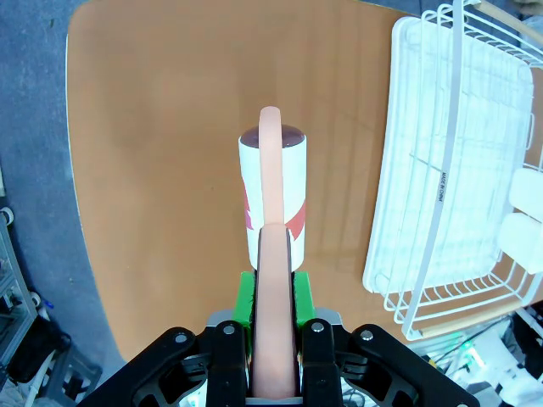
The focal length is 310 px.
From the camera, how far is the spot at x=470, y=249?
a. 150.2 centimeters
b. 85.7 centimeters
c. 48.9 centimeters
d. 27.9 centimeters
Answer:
c
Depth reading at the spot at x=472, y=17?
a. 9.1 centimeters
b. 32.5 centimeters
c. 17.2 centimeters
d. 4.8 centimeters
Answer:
b
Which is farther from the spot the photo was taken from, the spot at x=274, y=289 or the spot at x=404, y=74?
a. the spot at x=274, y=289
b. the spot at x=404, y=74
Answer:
b
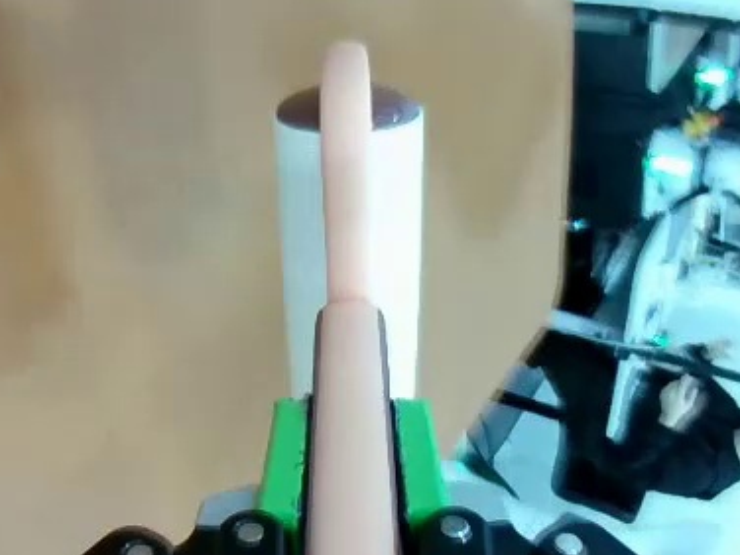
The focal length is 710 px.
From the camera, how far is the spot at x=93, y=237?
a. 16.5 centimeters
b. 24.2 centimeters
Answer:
b
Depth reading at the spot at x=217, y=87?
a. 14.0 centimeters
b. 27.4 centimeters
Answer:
b
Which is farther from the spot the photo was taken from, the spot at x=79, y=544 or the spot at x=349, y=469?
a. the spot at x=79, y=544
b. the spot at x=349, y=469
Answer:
a
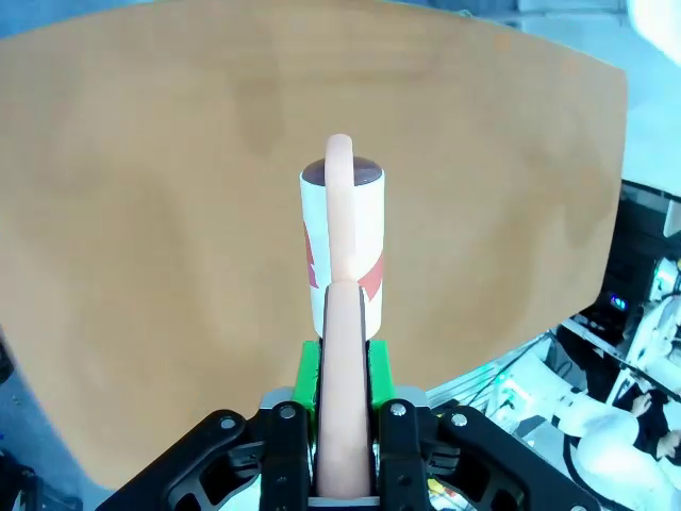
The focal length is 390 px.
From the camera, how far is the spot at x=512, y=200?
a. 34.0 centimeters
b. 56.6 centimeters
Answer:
b
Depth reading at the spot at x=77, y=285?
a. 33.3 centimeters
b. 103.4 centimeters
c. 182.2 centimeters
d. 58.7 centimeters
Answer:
a
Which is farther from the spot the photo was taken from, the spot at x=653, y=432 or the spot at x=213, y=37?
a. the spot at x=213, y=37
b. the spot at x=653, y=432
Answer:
b
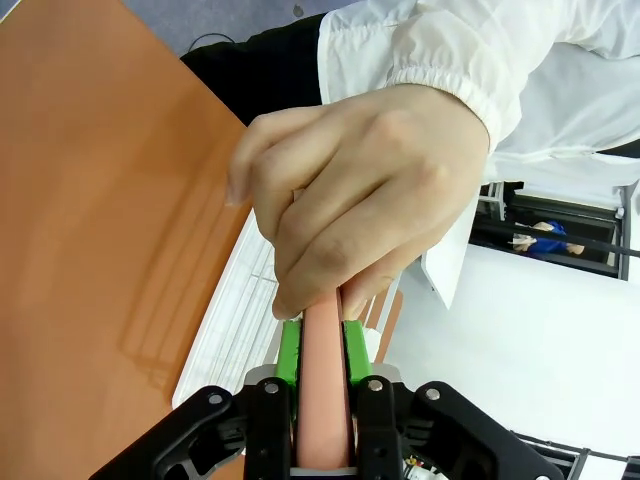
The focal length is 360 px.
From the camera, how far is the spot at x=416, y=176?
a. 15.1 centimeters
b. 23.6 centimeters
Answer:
a
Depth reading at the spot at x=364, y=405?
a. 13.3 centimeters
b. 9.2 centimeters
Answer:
b
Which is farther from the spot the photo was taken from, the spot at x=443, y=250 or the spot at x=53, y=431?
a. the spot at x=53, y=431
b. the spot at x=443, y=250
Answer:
b
